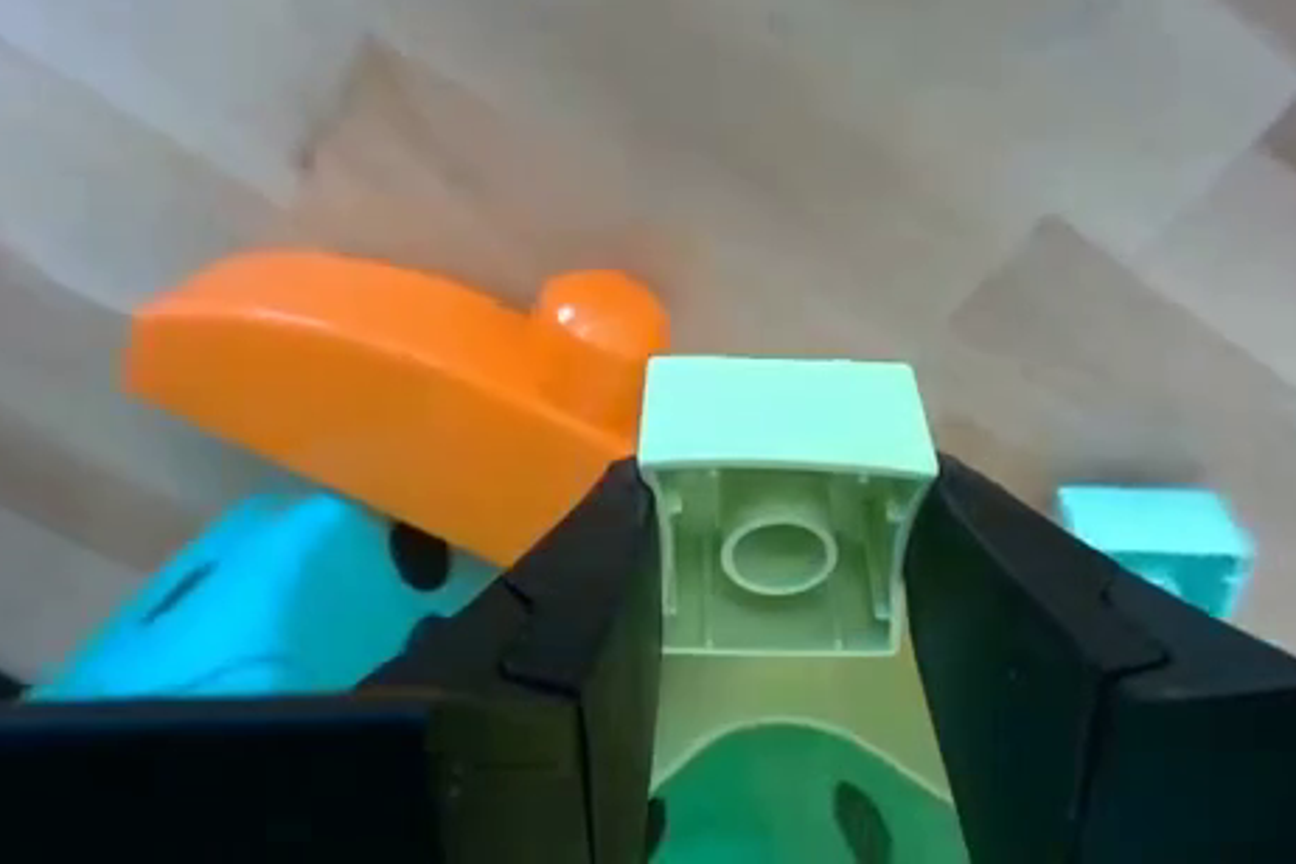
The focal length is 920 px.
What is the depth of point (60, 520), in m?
0.235
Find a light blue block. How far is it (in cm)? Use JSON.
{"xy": [1168, 531], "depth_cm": 17.5}
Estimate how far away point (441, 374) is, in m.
0.165
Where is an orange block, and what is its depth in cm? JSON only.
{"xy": [444, 402], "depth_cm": 16.7}
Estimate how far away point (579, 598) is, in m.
0.071
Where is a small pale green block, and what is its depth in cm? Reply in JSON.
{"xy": [786, 444], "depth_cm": 10.0}
